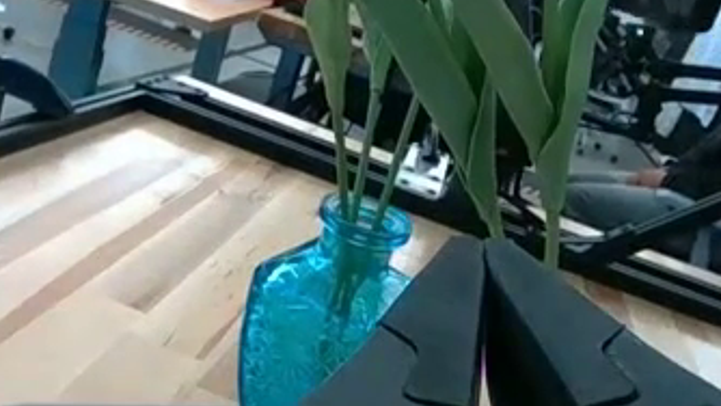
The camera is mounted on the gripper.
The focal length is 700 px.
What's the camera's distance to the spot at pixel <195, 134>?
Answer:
74.3 cm.
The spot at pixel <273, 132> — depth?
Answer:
79.5 cm.
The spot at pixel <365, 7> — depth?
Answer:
22.0 cm.
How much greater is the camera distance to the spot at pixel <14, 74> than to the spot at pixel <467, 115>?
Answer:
39.4 cm.
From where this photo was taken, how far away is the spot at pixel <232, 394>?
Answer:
39.3 cm.
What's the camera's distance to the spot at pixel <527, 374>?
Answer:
7.8 cm.
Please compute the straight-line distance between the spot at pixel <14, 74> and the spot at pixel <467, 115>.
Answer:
52.2 cm.
